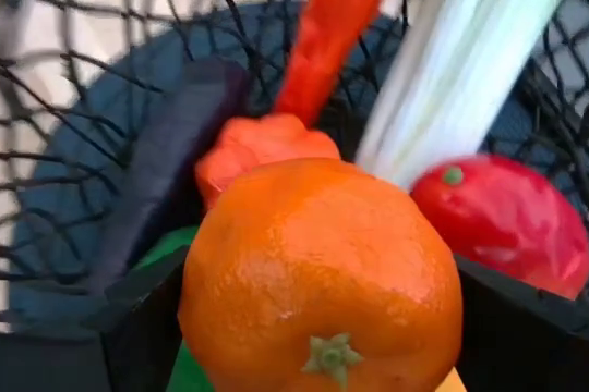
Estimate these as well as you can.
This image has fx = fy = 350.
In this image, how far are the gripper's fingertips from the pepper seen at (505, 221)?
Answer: 7.6 cm
